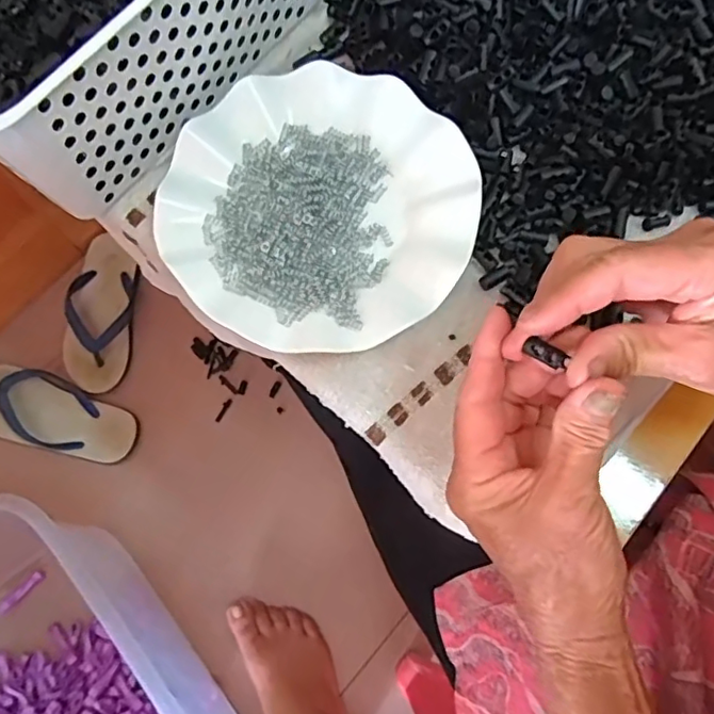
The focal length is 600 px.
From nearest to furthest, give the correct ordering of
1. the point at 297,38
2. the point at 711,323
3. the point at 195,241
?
the point at 711,323, the point at 195,241, the point at 297,38

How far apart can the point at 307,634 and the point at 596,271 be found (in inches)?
25.48

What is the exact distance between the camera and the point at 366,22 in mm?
389

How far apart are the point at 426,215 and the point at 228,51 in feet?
0.518

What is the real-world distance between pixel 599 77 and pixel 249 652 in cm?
69.5

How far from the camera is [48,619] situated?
0.779 m

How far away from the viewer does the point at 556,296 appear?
261 mm

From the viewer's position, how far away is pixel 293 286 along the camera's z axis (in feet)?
1.163

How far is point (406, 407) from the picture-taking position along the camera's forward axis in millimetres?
347

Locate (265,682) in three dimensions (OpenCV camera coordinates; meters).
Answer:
(-0.105, 0.376, 0.698)

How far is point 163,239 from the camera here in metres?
0.349

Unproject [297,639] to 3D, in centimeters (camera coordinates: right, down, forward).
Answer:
(-7.2, 34.7, 74.2)

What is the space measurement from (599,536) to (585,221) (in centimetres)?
19.4

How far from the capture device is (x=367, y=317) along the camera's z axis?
344 millimetres

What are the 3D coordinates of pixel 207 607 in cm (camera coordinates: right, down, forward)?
(-19.5, 32.6, 78.7)

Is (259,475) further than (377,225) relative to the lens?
Yes

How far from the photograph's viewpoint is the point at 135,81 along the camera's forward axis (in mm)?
321

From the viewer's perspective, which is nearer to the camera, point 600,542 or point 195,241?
point 600,542

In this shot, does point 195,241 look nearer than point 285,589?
Yes

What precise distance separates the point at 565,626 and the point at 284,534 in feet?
2.086

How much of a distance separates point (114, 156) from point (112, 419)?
1.832ft

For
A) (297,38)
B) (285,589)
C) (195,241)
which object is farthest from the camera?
(285,589)

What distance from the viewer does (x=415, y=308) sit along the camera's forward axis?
343mm
